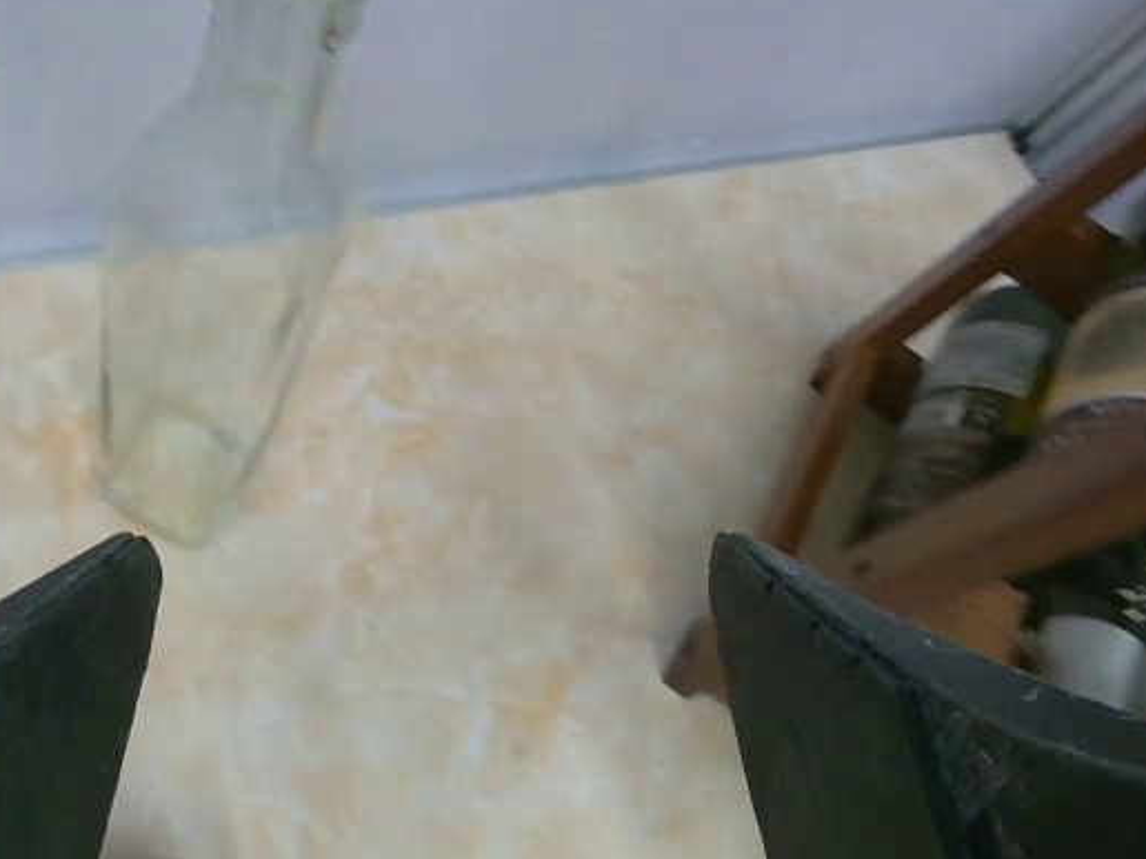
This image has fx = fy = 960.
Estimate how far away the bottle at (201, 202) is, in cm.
24.0
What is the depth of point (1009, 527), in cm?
26.4
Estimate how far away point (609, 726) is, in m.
0.405
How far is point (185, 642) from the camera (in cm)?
36.8
